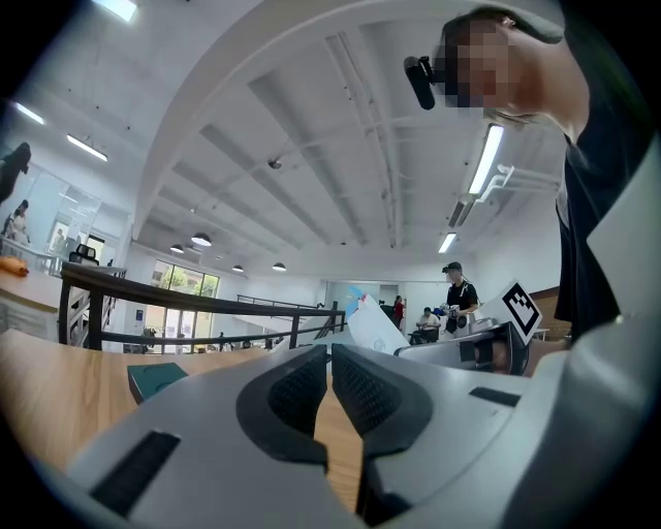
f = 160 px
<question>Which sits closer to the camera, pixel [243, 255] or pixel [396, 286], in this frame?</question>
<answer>Pixel [396, 286]</answer>
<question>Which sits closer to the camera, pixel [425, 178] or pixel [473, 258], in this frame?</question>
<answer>Pixel [425, 178]</answer>
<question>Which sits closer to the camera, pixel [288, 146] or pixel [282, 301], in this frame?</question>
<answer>Pixel [288, 146]</answer>
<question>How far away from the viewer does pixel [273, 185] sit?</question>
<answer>Approx. 365 cm</answer>
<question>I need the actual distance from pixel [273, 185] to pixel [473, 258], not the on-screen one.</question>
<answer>Approx. 695 cm</answer>
